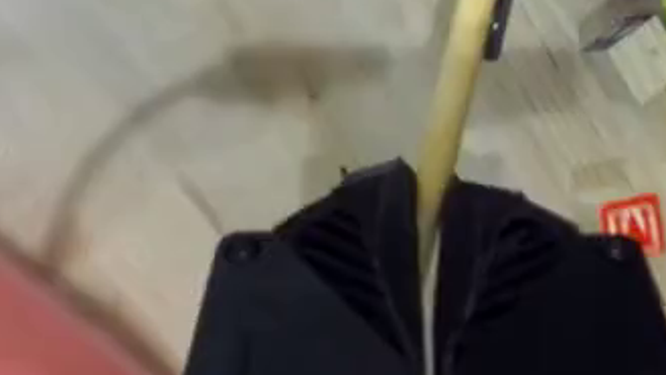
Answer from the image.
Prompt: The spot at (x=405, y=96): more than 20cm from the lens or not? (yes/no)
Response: Yes

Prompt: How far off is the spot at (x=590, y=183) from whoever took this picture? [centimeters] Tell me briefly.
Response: Around 35.2cm.

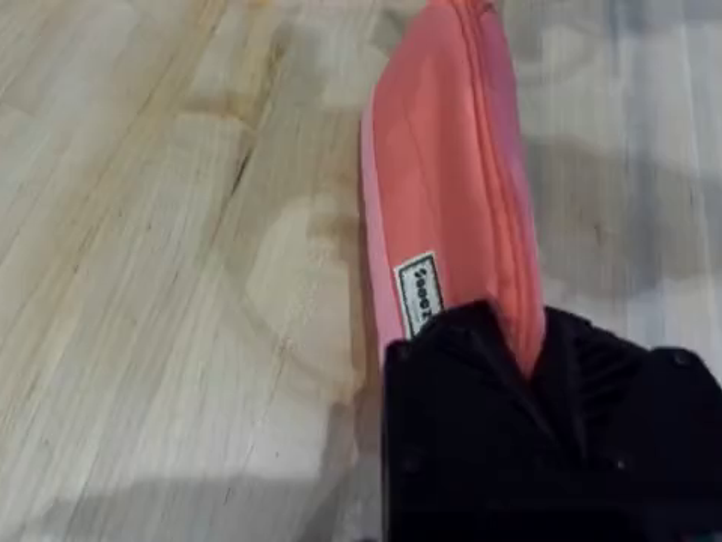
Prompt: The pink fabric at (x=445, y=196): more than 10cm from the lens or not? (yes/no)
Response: Yes

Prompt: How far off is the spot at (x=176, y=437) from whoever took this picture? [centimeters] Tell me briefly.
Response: Around 24.3cm.

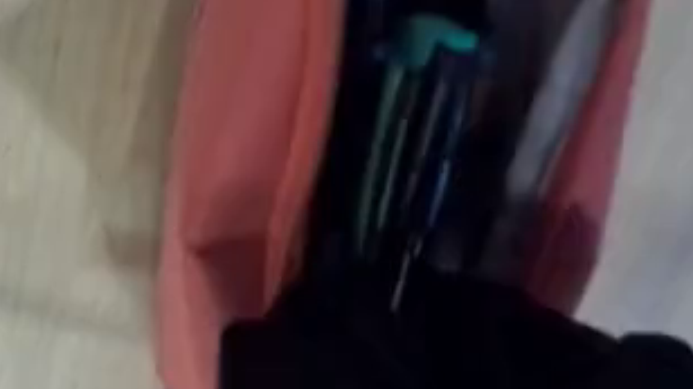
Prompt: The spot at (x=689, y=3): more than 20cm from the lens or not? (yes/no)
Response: Yes

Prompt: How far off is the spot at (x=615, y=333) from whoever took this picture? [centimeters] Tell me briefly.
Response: Around 30.9cm.

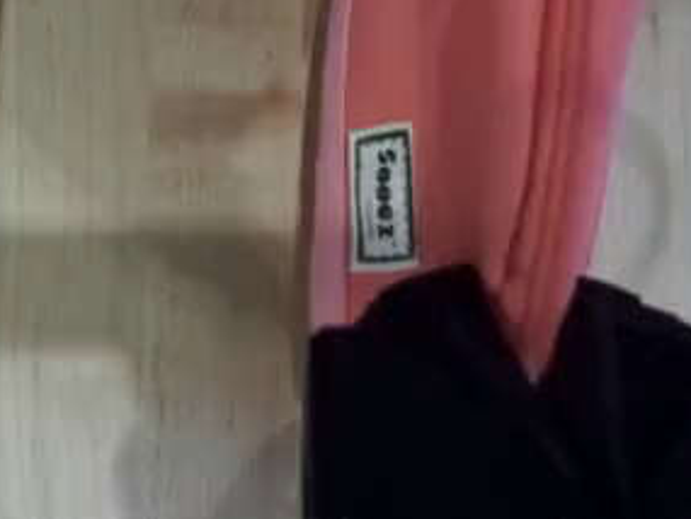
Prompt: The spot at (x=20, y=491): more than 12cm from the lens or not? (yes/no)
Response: Yes

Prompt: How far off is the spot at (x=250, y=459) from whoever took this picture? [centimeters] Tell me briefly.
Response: Around 25.2cm.

